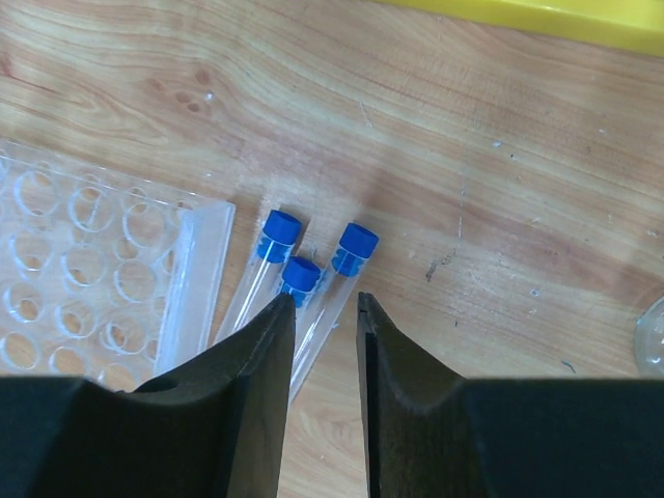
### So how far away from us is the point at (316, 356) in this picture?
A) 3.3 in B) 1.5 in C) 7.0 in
C)

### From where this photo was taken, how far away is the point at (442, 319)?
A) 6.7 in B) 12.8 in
A)

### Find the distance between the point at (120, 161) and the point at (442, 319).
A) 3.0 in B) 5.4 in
B)

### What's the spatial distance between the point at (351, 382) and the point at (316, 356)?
0.7 in.

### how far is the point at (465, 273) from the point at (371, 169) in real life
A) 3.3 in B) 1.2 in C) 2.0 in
C)

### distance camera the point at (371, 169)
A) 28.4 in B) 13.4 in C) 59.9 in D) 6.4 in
D)

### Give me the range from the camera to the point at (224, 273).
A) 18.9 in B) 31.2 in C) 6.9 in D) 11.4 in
C)

